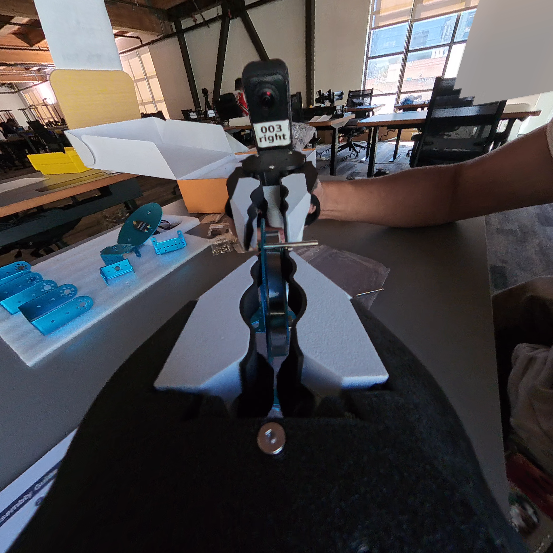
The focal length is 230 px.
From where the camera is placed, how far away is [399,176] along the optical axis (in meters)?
0.39

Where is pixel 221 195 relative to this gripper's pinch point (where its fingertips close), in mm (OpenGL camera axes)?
(-133, 181, -409)

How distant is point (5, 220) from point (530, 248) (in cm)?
289.8

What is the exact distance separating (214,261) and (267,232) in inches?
11.08

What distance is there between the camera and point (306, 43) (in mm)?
4738

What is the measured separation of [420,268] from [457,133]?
7.067 feet

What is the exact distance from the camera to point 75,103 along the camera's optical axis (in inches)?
37.35

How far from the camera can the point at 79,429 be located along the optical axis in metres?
0.06

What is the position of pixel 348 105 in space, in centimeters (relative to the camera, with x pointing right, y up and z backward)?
(123.1, 292.0, -395.7)

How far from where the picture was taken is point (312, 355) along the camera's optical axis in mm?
72

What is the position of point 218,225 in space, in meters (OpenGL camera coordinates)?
(-0.130, 0.114, -0.520)

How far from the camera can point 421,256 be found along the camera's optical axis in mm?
366

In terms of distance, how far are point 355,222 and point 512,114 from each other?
2067 mm

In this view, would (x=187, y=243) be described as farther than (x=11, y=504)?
Yes

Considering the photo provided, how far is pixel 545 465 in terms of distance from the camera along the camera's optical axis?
254 millimetres

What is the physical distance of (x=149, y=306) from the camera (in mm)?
335

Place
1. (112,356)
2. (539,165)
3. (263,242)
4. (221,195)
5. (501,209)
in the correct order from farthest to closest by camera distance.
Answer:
1. (221,195)
2. (501,209)
3. (539,165)
4. (112,356)
5. (263,242)

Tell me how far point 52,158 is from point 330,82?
223.08 inches

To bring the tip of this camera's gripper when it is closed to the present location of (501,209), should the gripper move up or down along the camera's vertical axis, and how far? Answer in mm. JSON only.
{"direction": "up", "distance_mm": 88}

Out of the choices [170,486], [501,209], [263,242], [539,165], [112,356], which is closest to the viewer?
[170,486]

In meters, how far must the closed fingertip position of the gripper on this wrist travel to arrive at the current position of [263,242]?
0.01

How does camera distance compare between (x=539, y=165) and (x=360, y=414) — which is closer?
(x=360, y=414)

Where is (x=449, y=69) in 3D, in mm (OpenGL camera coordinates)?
(3171, 3801, -4261)

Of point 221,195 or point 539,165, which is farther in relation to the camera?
point 221,195

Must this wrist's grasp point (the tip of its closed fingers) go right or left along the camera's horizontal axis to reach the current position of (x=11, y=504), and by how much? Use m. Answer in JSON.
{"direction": "left", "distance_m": 0.194}

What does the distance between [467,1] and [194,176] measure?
614.6 centimetres

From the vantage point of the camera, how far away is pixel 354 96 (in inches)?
154.27
